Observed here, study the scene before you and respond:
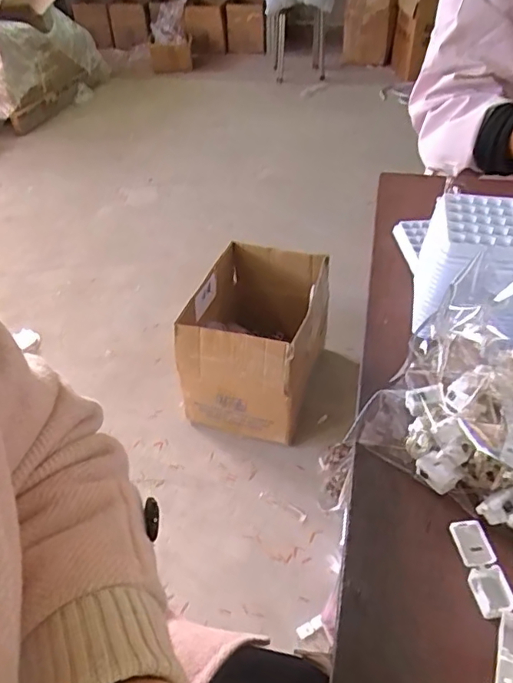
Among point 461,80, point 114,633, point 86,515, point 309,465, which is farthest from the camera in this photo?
point 309,465

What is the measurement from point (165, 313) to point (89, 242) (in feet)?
1.821

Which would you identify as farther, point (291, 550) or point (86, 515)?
point (291, 550)

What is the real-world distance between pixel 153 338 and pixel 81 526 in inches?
53.64

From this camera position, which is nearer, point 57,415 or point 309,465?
point 57,415

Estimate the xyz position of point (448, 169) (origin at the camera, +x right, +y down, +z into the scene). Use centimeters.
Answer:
(28.5, -25.6, 79.5)

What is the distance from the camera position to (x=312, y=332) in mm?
1329

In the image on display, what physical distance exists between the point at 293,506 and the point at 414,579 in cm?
88.1

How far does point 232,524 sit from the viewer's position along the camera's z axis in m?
1.158

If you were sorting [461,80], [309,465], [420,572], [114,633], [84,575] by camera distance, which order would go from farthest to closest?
[309,465]
[461,80]
[420,572]
[84,575]
[114,633]

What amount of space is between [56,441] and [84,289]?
5.072ft

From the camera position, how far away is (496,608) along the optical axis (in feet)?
1.020

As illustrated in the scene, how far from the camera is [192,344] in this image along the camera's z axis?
3.896 feet

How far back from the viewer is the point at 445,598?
324mm

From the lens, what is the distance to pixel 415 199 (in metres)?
0.724

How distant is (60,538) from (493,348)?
32.0 centimetres

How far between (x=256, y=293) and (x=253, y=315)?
6.1 cm

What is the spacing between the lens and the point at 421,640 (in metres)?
0.307

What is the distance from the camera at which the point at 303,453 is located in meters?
1.281

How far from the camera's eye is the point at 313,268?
1.385 meters

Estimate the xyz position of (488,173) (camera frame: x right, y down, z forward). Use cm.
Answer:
(33.2, -24.0, 76.7)

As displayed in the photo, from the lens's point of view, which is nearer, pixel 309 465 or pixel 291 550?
pixel 291 550

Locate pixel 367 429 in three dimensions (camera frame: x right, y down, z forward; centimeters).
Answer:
(8.4, 6.7, 40.6)
